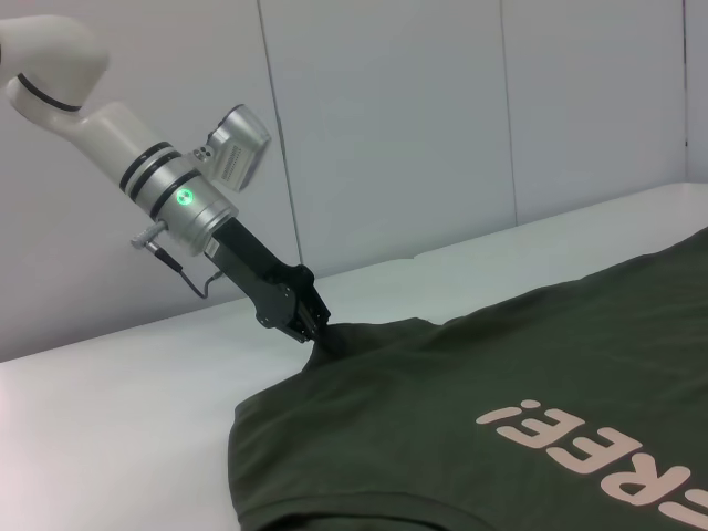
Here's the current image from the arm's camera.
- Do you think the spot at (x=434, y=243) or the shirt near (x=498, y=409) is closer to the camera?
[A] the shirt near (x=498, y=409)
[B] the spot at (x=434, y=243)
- [A]
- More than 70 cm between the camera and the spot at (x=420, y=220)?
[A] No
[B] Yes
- [B]
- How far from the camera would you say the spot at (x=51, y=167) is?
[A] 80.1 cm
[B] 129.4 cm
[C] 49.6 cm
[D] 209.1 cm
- [A]
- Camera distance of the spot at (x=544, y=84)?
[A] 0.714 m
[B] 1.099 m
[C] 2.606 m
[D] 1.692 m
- [B]
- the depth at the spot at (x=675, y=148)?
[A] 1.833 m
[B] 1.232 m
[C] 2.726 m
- [B]
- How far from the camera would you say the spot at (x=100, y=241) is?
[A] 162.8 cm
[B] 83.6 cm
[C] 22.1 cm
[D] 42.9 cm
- [B]
